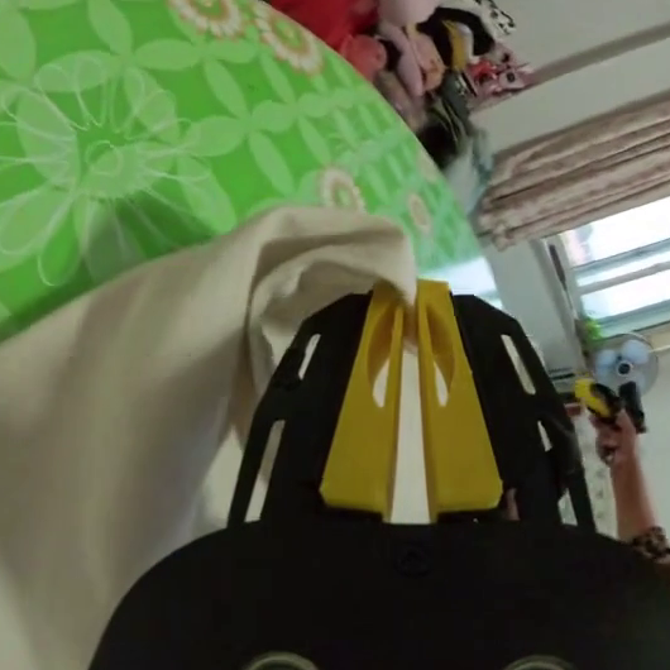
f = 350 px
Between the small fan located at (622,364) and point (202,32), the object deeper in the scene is the small fan located at (622,364).
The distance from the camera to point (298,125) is 0.37 meters.
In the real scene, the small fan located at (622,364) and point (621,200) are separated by 1.59 meters, point to point.
